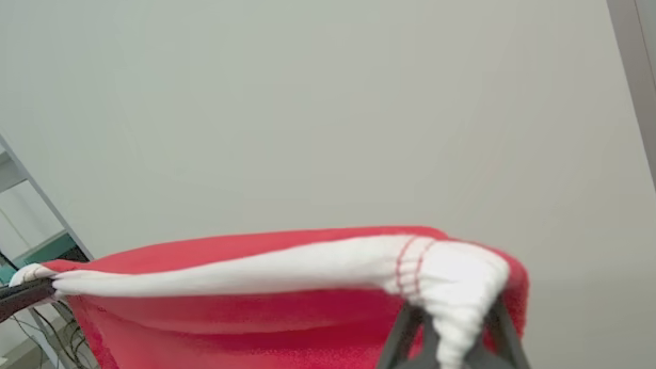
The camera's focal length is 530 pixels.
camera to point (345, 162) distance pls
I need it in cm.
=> 58.6 cm
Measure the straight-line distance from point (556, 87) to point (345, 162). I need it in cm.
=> 25.0 cm
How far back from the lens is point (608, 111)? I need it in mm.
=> 386 mm
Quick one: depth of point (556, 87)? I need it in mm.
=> 406 mm
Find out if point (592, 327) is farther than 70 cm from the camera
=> nope
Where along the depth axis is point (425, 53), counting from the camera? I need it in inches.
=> 18.4 in
